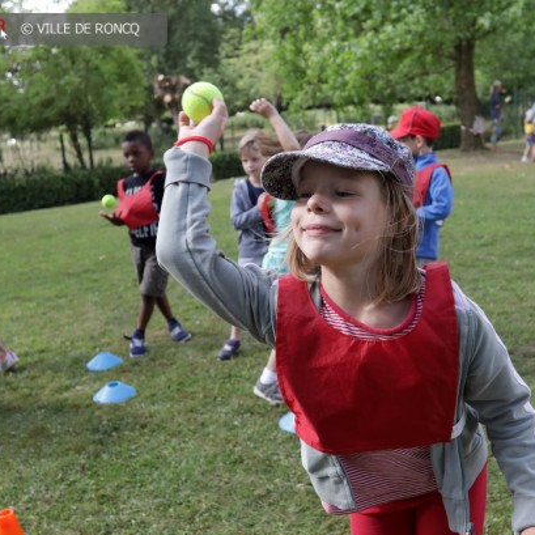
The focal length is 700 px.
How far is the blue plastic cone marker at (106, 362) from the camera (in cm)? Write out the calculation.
Edges: (86, 366), (122, 359)
True size across the view: about 33.6 cm
Apparent size = sqrt((122 - 86)^2 + (366 - 359)^2) = 37 px
Depth = focal length * true size / apparent size = 700 * 33.6 / 37 = 635.7 cm
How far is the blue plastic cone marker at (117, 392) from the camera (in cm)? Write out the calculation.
Edges: (93, 396), (136, 392)
True size across the view: about 34.0 cm
Apparent size = sqrt((136 - 93)^2 + (396 - 392)^2) = 43 px
Depth = focal length * true size / apparent size = 700 * 34.0 / 43 = 553.5 cm
